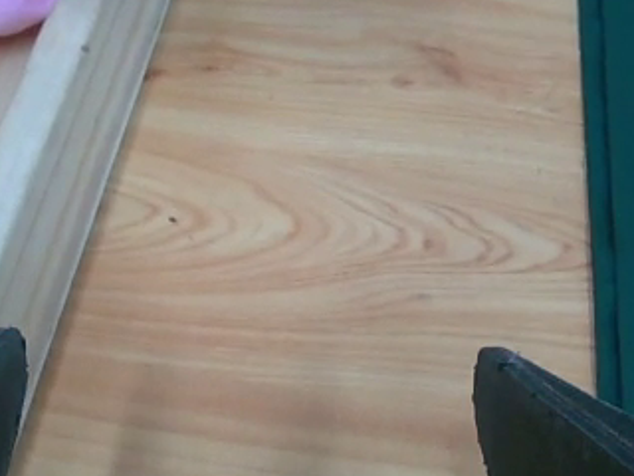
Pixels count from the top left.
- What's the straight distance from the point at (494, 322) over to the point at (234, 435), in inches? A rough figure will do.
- 4 in
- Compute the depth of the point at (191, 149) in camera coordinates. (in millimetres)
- 282 mm
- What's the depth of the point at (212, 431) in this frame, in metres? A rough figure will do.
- 0.22 m
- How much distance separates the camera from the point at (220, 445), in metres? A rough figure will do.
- 0.22 m
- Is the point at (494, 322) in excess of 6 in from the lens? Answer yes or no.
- yes
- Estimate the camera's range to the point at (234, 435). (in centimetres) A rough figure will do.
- 22 cm
